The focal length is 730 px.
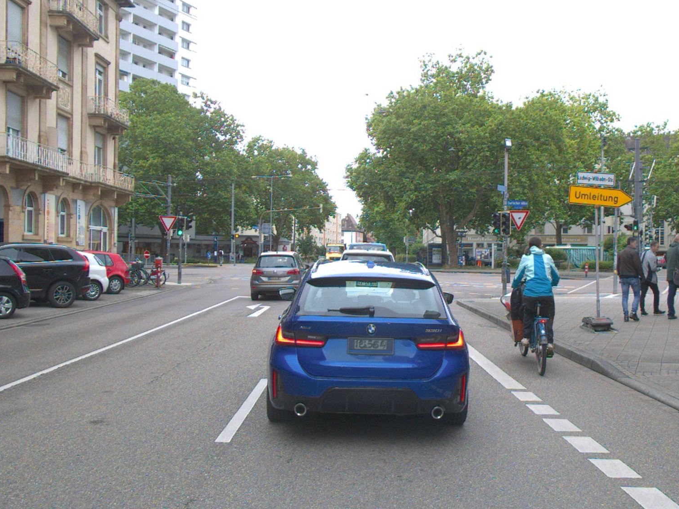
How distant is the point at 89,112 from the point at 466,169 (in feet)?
134

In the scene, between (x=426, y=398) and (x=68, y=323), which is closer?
(x=426, y=398)

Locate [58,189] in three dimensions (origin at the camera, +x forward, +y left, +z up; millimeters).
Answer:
(35427, 13264, 2956)

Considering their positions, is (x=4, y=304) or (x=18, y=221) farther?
(x=18, y=221)

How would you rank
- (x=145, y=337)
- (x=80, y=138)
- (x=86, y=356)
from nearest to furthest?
1. (x=86, y=356)
2. (x=145, y=337)
3. (x=80, y=138)

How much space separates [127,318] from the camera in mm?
18026

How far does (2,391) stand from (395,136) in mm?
66506

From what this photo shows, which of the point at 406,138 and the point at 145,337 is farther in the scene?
the point at 406,138

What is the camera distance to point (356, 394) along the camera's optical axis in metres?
5.66

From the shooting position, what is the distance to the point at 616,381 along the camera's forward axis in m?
9.17

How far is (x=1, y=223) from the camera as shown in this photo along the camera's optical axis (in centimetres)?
3087

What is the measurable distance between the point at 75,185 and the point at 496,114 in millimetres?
42304

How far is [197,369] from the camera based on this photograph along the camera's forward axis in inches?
387

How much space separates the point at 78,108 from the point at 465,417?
119 ft

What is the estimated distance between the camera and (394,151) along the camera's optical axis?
75835 mm

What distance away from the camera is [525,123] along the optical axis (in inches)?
2680

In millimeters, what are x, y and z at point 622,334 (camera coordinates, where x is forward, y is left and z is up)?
(13064, -5158, -1388)

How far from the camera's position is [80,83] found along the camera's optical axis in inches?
1508

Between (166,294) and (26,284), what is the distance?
10.3 meters

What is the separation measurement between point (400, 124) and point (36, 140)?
40836 mm

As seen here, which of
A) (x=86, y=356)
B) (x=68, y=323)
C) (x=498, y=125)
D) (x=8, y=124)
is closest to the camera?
(x=86, y=356)

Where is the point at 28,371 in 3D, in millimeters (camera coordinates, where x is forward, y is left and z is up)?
(10086, 4165, -1501)

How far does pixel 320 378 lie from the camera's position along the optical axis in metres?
5.77
